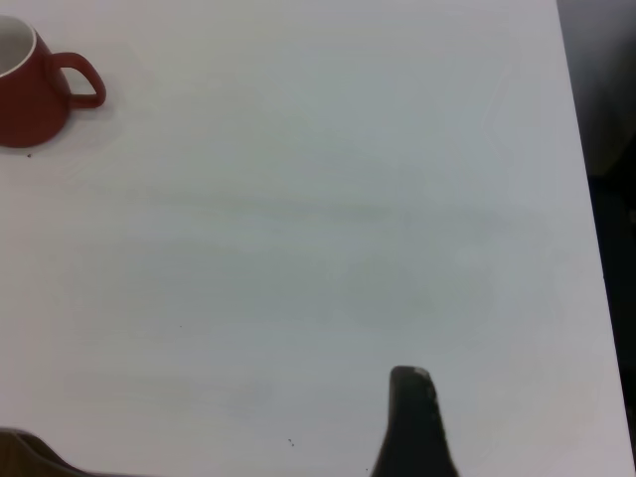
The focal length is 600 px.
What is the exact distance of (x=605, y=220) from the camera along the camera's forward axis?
725 millimetres

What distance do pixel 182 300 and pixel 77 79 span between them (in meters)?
0.265

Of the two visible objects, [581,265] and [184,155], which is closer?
[581,265]

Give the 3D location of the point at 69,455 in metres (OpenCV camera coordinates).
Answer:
(-0.177, 0.154, 0.444)

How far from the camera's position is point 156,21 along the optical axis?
2.123ft

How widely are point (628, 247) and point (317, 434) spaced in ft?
1.522

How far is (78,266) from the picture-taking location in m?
0.513

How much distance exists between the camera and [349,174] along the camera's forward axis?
1.840ft

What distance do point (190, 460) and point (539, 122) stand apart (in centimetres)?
44.0

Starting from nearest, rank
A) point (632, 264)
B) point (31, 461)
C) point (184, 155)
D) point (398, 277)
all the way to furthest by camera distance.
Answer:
point (31, 461), point (398, 277), point (184, 155), point (632, 264)

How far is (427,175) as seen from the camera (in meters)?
0.562

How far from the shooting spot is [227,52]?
0.629 meters

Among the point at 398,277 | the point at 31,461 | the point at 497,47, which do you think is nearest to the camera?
the point at 31,461

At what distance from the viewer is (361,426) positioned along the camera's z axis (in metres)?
0.456

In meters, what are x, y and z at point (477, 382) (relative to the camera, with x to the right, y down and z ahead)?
(0.128, 0.108, 0.473)

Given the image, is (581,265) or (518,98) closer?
(581,265)

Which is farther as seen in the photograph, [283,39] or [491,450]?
[283,39]

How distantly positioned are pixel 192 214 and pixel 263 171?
0.077m

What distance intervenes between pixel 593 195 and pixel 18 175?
639mm

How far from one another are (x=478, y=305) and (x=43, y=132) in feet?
1.369

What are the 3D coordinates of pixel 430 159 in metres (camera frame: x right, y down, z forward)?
(0.111, -0.079, 0.570)

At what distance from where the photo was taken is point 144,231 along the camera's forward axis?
1.739 ft

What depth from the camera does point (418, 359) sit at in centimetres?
48.1
